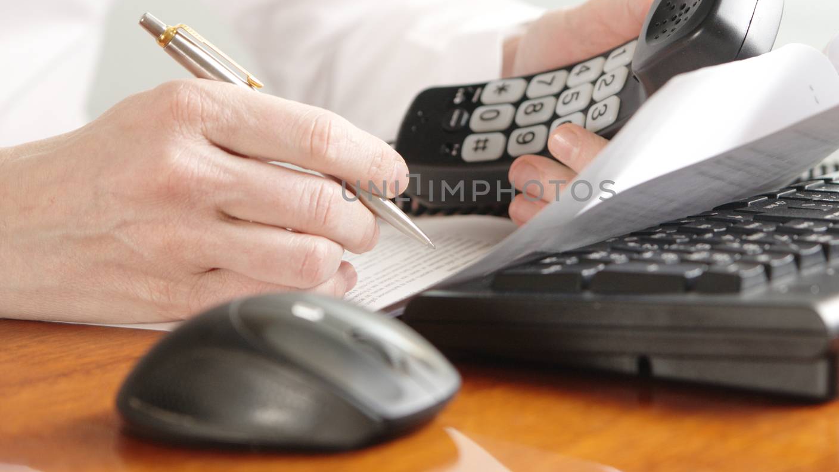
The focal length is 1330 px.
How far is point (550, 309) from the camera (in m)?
0.381
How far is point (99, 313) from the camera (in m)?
0.474
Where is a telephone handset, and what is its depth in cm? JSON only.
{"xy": [587, 89], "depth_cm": 56.8}
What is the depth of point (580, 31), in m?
0.645
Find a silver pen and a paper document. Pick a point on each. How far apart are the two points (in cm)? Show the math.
Silver pen: pixel (236, 75), depth ≈ 50.1 cm
Paper document: pixel (420, 261), depth ≈ 51.7 cm
Offset across the image ≈ 9.9 cm
Depth offset = 51.7 - 50.1 = 1.6 cm
Distance = sqrt(offset across the image^2 + depth offset^2) = sqrt(9.9^2 + 1.6^2) = 10.0 cm
